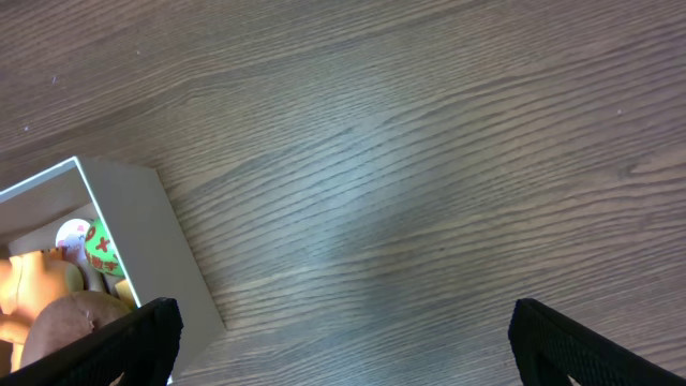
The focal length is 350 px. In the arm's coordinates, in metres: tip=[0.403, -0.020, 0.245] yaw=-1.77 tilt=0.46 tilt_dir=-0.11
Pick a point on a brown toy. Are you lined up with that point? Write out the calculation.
Brown toy: at (39, 278)
Where the gripper would land: (352, 235)
Offset right in the picture ≈ -0.274 m
Offset up in the picture ≈ -0.036 m
Picture right, in the arm's axes = (cos(yaw), sin(yaw)) = (cos(-1.77), sin(-1.77)) = (-0.198, -0.980)
Picture up, in the arm's axes = (-sin(yaw), cos(yaw)) = (0.980, -0.198)
Move = offset right × picture right + offset up × picture up = -0.274 × (-0.198, -0.980) + (-0.036) × (0.980, -0.198) = (0.019, 0.276) m
New position = tip + move = (0.403, -0.020) + (0.019, 0.276) = (0.422, 0.256) m
Distance to move = √(0.019² + 0.276²) = 0.277 m
Lined up (within 0.02 m)? 0.277 ≥ 0.02, so no
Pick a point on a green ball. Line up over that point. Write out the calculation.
Green ball: at (101, 255)
Where the gripper would land: (352, 235)
Offset right in the picture ≈ -0.215 m
Offset up in the picture ≈ -0.015 m
Picture right, in the arm's axes = (cos(yaw), sin(yaw)) = (cos(-1.77), sin(-1.77)) = (-0.198, -0.980)
Picture up, in the arm's axes = (-sin(yaw), cos(yaw)) = (0.980, -0.198)
Move = offset right × picture right + offset up × picture up = -0.215 × (-0.198, -0.980) + (-0.015) × (0.980, -0.198) = (0.028, 0.214) m
New position = tip + move = (0.403, -0.020) + (0.028, 0.214) = (0.431, 0.194) m
Distance to move = √(0.028² + 0.214²) = 0.216 m
Lined up before moving (within 0.02 m)? 0.216 ≥ 0.02, so no
